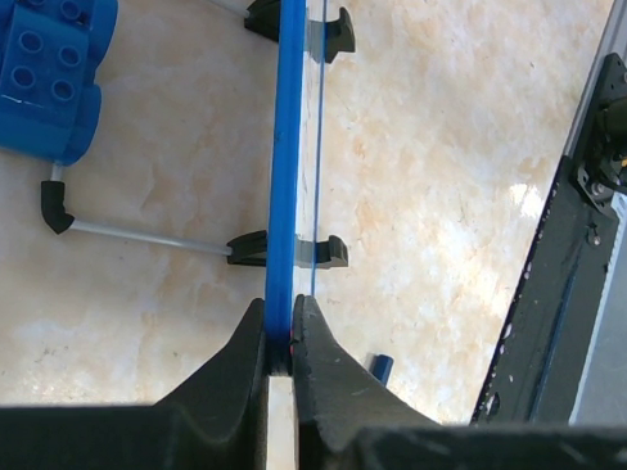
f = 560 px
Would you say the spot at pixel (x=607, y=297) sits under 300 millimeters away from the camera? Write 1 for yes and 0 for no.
0

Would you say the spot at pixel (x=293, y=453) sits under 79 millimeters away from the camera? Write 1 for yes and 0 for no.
1

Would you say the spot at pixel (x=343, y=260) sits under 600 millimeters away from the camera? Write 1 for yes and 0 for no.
1

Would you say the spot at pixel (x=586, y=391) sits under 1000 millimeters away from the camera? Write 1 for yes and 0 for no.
1

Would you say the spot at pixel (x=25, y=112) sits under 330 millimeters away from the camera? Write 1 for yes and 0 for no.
1

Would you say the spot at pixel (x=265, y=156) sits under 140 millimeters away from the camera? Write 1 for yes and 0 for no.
0

